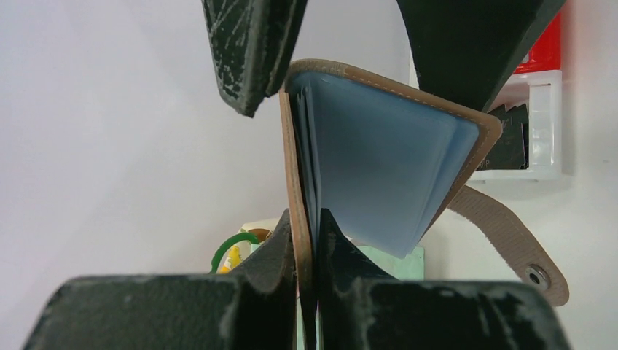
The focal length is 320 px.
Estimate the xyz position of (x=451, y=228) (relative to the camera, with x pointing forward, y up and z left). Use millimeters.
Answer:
(544, -91, -238)

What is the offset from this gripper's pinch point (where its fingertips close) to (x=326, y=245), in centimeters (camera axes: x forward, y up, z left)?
(-5.1, -0.3, -0.6)

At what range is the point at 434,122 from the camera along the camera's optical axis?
0.115 meters

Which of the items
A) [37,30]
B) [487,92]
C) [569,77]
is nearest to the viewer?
[487,92]

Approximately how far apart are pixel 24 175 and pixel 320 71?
750mm

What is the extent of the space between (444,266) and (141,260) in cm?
59.0

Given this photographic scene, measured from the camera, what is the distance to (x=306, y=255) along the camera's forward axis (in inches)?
3.71

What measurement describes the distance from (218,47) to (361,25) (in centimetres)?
78.5

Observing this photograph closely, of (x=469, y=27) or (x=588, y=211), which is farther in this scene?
(x=588, y=211)

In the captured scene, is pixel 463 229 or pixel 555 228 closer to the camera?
pixel 555 228

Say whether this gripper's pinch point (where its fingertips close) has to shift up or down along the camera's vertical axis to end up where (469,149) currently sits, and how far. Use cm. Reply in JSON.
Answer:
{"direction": "up", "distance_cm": 2.8}

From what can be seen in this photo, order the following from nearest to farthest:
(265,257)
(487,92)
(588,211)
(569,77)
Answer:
(265,257), (487,92), (588,211), (569,77)

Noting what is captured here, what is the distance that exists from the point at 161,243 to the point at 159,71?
1.175 feet

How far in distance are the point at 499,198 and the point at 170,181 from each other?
0.600m

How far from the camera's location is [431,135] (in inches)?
4.66

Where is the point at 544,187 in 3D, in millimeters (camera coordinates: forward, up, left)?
(374, -14, -277)

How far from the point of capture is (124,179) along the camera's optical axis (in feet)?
2.092

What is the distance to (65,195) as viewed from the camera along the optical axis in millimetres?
618

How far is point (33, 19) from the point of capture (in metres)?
0.616

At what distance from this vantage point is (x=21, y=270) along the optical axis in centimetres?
60.3

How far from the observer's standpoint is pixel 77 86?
626 millimetres

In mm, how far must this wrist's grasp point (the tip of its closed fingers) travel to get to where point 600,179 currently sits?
336

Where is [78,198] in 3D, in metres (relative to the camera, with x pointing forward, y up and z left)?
(0.622, -0.045, 0.469)

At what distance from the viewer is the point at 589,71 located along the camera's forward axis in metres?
0.332

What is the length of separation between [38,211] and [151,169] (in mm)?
224

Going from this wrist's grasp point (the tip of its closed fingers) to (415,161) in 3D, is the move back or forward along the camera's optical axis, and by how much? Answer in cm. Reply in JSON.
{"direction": "back", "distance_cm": 2.0}
